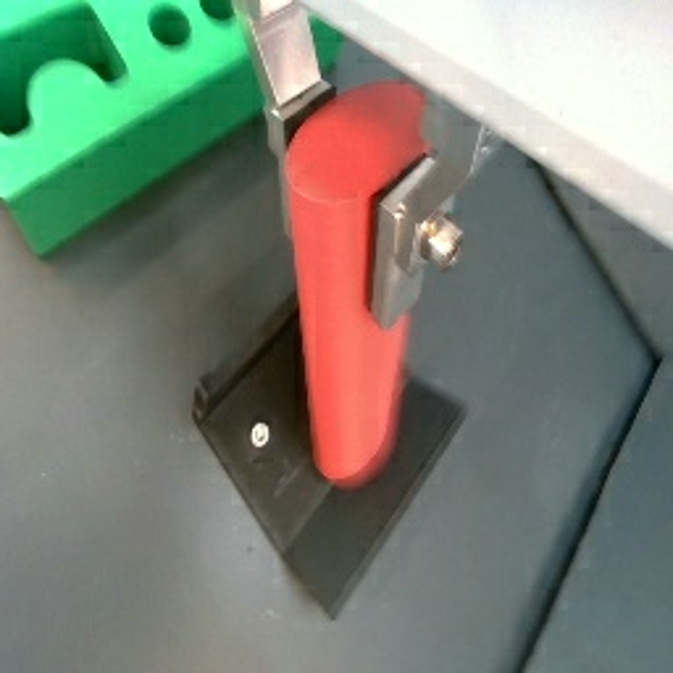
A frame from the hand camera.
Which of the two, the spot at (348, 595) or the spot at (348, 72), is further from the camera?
The spot at (348, 72).

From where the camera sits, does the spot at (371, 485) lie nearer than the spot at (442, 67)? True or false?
False.

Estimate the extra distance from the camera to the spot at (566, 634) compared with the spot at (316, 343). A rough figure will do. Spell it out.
Four inches.

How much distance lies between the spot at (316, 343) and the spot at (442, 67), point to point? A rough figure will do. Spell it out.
Four inches.

